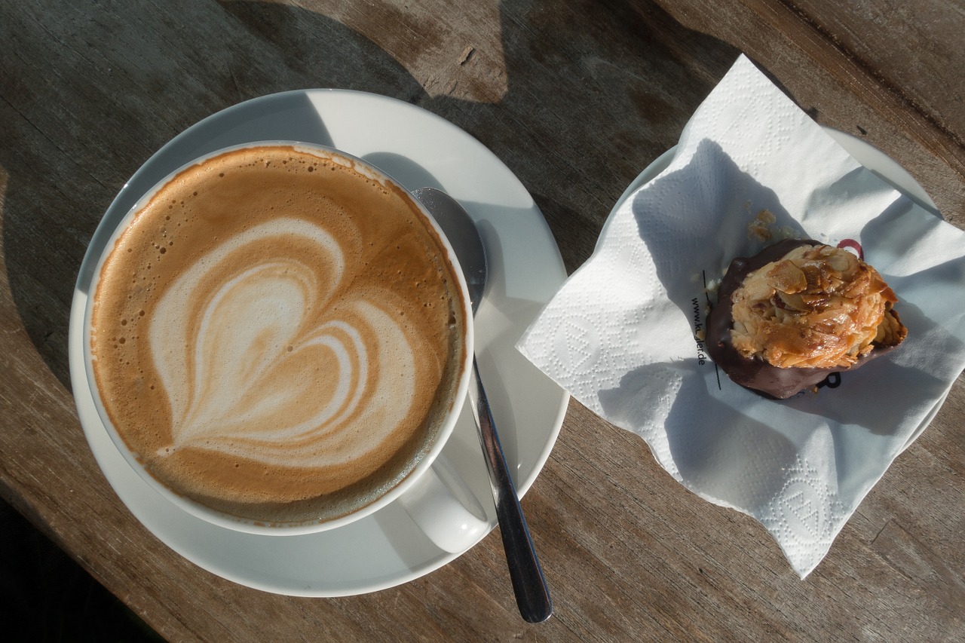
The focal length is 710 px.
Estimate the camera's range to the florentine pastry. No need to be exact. It's roughly 21 cm from the lens.
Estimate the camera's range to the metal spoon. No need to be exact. It's roughly 23 cm from the lens.
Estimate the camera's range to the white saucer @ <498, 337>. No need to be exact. It's roughly 23 cm from the lens.
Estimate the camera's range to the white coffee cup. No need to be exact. It's roughly 22 cm from the lens.
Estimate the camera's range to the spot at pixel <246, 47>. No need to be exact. It's roughly 25 cm from the lens.
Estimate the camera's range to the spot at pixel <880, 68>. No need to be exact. It's roughly 25 cm from the lens.
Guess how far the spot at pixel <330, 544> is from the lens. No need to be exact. It's 24 cm away.
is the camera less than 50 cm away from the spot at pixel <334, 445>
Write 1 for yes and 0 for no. 1
